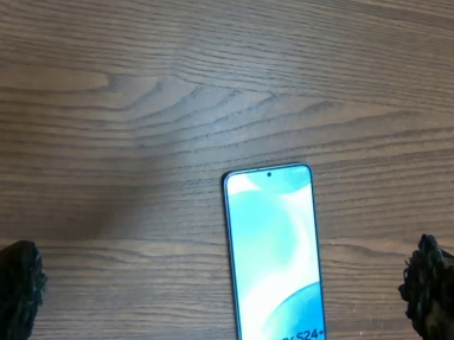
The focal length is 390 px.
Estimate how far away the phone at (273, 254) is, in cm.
32.7
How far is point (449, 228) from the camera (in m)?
0.368
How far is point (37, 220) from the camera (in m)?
0.273
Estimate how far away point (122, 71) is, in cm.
28.9
